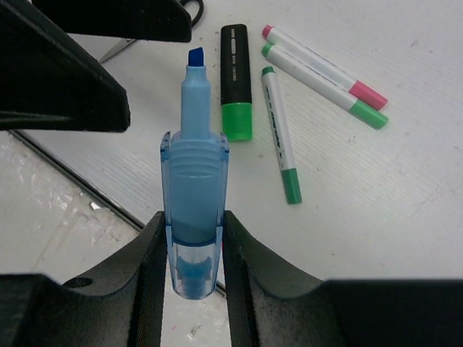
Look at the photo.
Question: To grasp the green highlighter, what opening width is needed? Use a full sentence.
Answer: To grasp the green highlighter, the gripper must open about 26 mm.

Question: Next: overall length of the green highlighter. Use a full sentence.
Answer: The actual length of the green highlighter is close to 104 mm.

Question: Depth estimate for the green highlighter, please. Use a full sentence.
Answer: The photo places the green highlighter at a depth of 290 mm.

